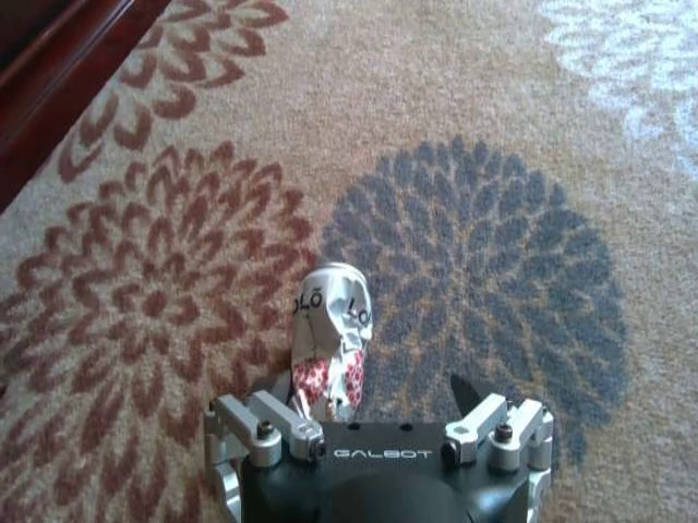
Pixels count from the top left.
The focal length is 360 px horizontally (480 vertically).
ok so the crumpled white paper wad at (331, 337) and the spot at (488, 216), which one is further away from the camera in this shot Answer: the spot at (488, 216)
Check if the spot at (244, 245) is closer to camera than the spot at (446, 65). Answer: yes
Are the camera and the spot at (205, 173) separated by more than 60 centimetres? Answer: no
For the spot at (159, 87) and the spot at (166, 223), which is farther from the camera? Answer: the spot at (159, 87)
